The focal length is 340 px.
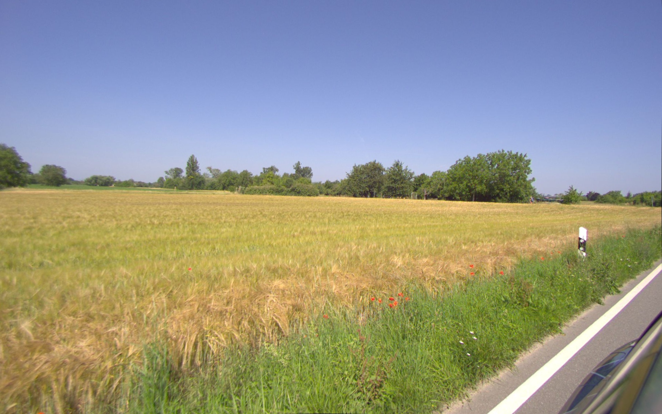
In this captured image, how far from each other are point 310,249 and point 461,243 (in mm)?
4567

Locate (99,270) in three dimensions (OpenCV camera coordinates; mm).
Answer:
(-4255, 1216, 6415)

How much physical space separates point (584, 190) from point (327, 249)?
87.7 meters

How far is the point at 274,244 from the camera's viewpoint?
34.4 ft

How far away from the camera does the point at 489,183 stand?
66481mm

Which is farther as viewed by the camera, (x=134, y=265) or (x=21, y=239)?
(x=21, y=239)

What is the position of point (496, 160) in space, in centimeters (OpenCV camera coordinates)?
(3290, -798, 6638)

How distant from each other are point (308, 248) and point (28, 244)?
22.0ft

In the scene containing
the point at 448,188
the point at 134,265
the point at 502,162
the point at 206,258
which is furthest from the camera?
the point at 448,188

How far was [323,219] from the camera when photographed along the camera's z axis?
60.7 feet

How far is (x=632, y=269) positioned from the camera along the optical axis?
7239mm

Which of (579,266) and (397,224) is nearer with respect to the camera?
(579,266)

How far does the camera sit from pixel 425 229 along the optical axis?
16341 mm

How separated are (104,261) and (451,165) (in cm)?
7168

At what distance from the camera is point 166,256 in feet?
27.9

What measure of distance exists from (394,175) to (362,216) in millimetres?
53560

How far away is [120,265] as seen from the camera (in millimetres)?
7017

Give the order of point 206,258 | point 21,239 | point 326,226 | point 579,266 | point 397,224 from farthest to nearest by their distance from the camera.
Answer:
point 397,224 → point 326,226 → point 21,239 → point 206,258 → point 579,266

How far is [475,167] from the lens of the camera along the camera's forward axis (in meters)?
67.9

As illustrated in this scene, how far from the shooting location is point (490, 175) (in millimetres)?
64729

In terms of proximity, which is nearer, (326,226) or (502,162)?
(326,226)

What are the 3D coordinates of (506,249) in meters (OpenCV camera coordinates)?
(4.47, 1.10, 8.52)

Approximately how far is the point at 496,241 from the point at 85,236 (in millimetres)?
12423
